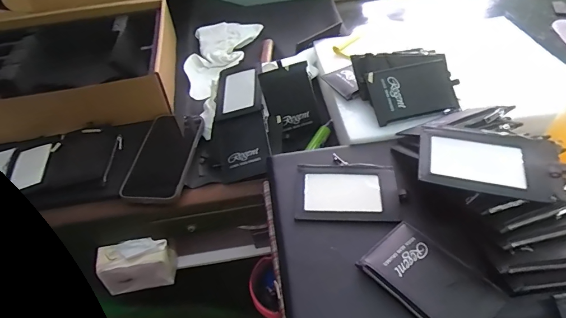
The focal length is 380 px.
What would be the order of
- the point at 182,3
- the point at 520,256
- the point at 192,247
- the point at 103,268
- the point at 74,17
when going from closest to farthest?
the point at 520,256 → the point at 103,268 → the point at 192,247 → the point at 74,17 → the point at 182,3

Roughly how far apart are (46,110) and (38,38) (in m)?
0.233

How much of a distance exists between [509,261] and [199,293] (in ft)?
1.533

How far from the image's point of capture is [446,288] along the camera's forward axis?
1.085ft

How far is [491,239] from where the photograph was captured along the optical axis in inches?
13.22

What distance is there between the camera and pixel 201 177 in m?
0.532

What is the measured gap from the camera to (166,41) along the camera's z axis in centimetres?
75.7

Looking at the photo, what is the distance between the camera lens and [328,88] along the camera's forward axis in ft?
1.835

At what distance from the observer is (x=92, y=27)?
0.716 metres

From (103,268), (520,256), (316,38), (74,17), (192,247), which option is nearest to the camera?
(520,256)

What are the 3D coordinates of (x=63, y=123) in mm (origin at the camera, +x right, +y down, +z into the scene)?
(-328, -53, 569)

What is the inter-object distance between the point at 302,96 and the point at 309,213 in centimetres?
21.5

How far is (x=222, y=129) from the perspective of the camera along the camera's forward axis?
1.833 ft

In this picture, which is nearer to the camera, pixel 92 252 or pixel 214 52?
pixel 92 252

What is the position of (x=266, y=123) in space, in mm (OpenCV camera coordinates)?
(-24, -51, 544)

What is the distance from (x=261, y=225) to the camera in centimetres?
56.1

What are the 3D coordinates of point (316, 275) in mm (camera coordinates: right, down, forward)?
(32, 110, 360)

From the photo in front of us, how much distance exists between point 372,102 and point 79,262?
1.493 ft

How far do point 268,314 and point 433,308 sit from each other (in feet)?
0.908

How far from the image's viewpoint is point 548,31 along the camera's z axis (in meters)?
0.720

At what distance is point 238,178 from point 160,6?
1.358 feet

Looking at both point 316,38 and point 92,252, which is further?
point 316,38

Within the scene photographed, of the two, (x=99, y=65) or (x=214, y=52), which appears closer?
(x=99, y=65)
